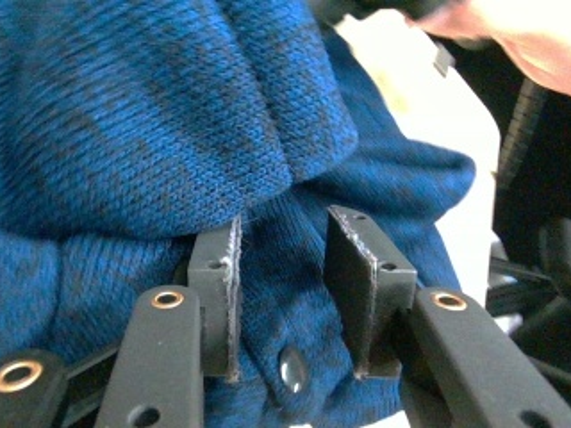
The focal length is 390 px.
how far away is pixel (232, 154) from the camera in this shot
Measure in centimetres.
10.9 cm
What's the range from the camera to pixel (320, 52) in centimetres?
11.4 cm
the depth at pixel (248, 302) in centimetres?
12.4 cm
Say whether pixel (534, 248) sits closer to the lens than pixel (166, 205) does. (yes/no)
No
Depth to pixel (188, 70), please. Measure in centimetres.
10.2 cm
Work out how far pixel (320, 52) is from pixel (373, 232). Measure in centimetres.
5.7 cm
